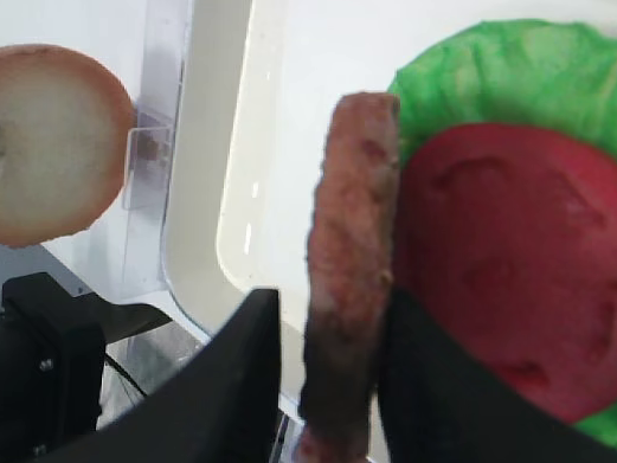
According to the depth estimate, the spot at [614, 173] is 13.2 centimeters from the camera.
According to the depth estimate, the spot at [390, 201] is 10.7 centimeters from the camera.
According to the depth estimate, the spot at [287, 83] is 23.4 centimeters from the camera.
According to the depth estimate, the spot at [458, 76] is 16.0 centimeters from the camera.
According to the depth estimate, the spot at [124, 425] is 7.3 centimeters from the camera.
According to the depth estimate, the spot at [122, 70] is 30.6 centimeters from the camera.
